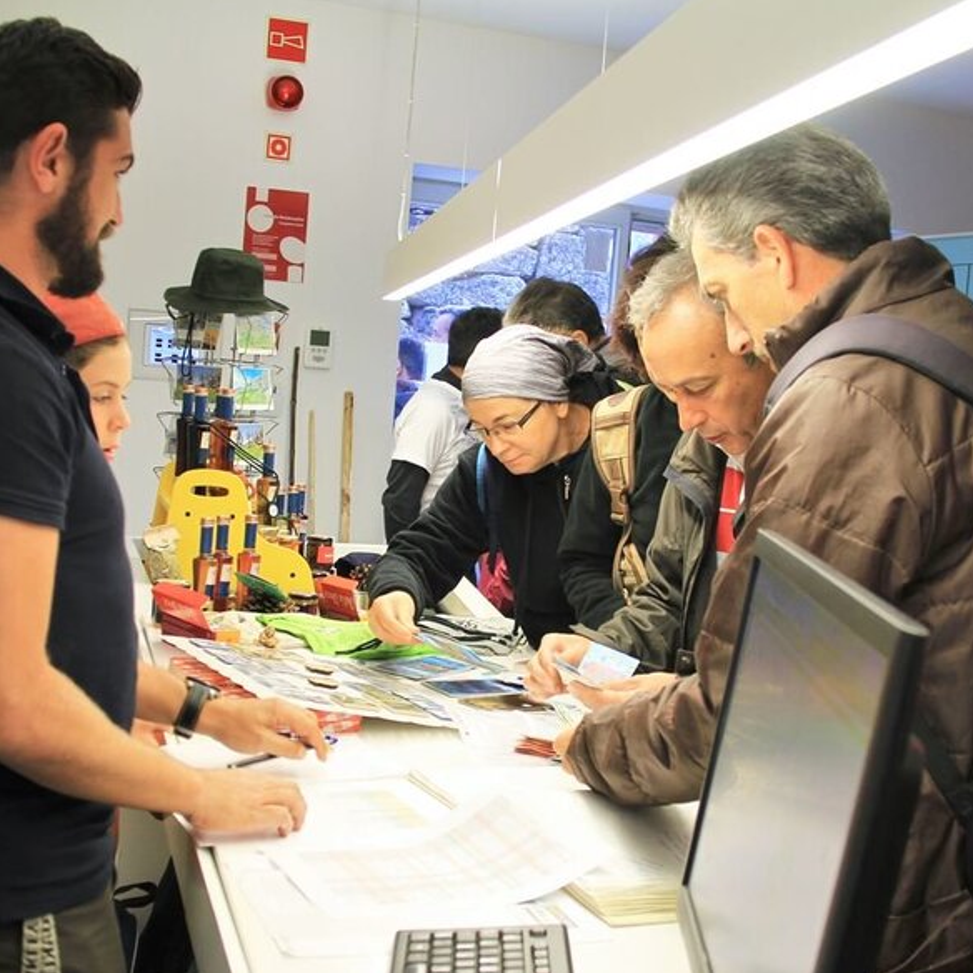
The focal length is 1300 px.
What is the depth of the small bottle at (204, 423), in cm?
371.3
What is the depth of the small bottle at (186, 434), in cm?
368.9
